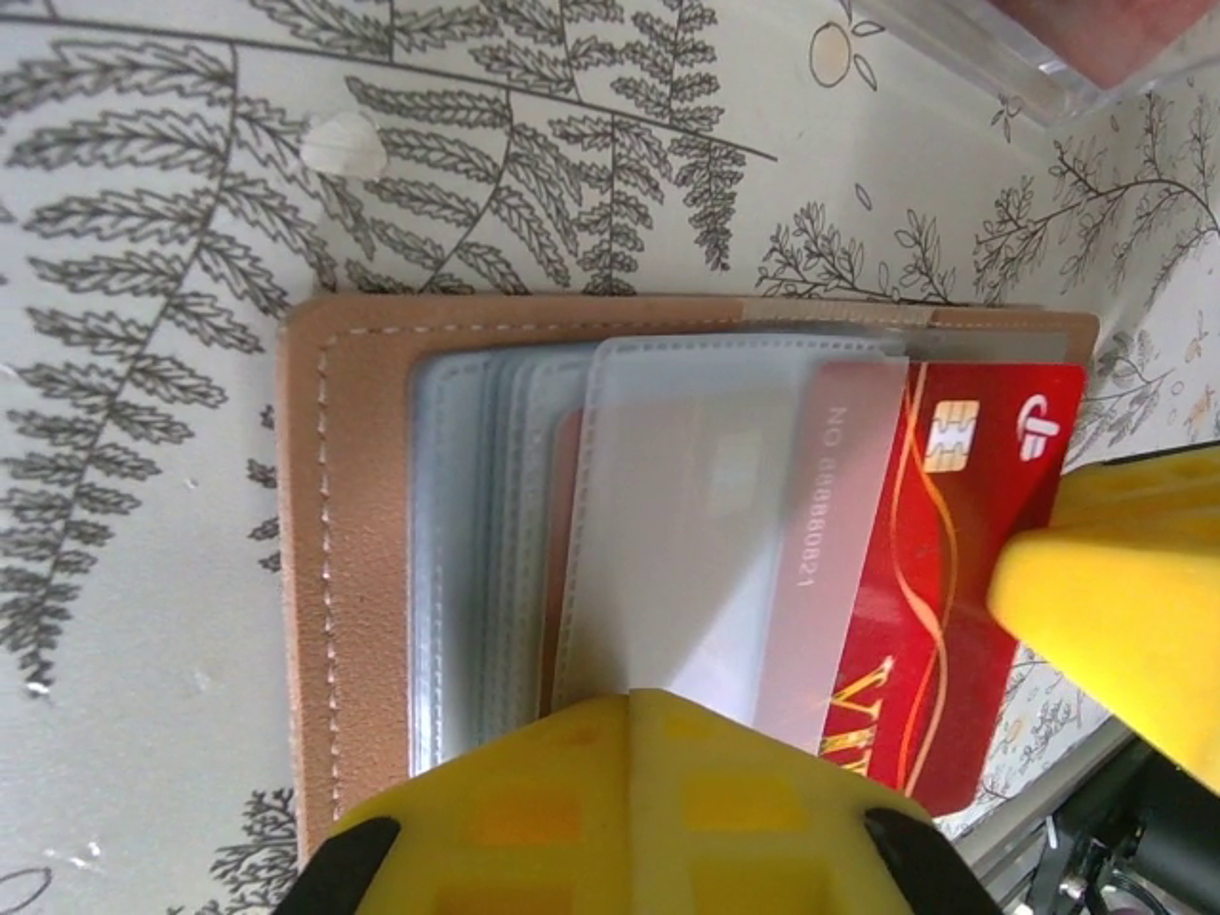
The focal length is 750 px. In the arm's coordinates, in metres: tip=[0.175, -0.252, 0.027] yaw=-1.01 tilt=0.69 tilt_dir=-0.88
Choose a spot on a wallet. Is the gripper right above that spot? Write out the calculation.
Wallet: at (378, 370)
Where the gripper would land: (562, 674)
Offset right in the image ≈ -0.023 m
Offset up in the image ≈ 0.048 m
Image right, in the arm's axes = (cos(yaw), sin(yaw)) = (cos(-1.01), sin(-1.01)) = (0.532, -0.847)
Image up, in the arm's axes = (-sin(yaw), cos(yaw)) = (0.847, 0.532)
Move = offset right * image right + offset up * image up = -0.023 * (0.532, -0.847) + 0.048 * (0.847, 0.532) = (0.028, 0.045) m
Goal = tip + move = (0.175, -0.252) + (0.028, 0.045) = (0.203, -0.207) m
Distance to move = sqrt(0.028^2 + 0.045^2) = 0.053 m
Lined up (within 0.02 m)? 0.053 >= 0.02, so no
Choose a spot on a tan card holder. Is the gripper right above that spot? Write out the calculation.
Tan card holder: at (349, 347)
Where the gripper would land: (562, 674)
Offset right in the image ≈ -0.025 m
Offset up in the image ≈ 0.051 m
Image right, in the arm's axes = (cos(yaw), sin(yaw)) = (cos(-1.01), sin(-1.01)) = (0.532, -0.847)
Image up, in the arm's axes = (-sin(yaw), cos(yaw)) = (0.847, 0.532)
Move = offset right * image right + offset up * image up = -0.025 * (0.532, -0.847) + 0.051 * (0.847, 0.532) = (0.030, 0.048) m
Goal = tip + move = (0.175, -0.252) + (0.030, 0.048) = (0.205, -0.204) m
Distance to move = sqrt(0.030^2 + 0.048^2) = 0.057 m
Lined up (within 0.02 m)? 0.057 >= 0.02, so no
